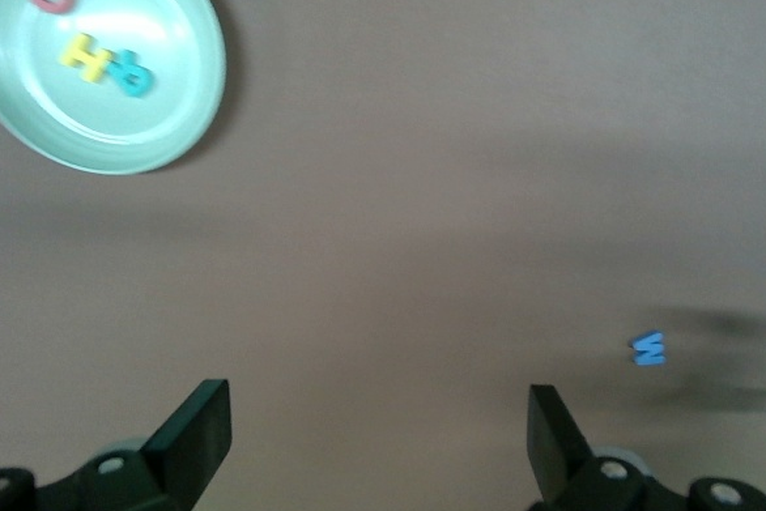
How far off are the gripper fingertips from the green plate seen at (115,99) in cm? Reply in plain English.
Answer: 39.6 centimetres.
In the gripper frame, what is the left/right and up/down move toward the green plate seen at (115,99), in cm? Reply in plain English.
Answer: Go 24.4 centimetres to the left and 13.9 centimetres up.
